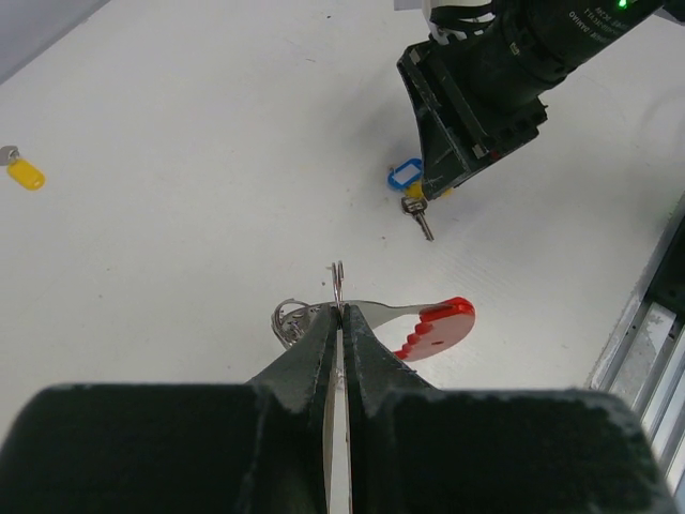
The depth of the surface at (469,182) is 421 mm.
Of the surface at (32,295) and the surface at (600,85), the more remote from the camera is the surface at (600,85).
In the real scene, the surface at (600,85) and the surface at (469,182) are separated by 200 mm, point to point.
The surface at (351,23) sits 509 mm from the camera.
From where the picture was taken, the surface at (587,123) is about 442 mm away.
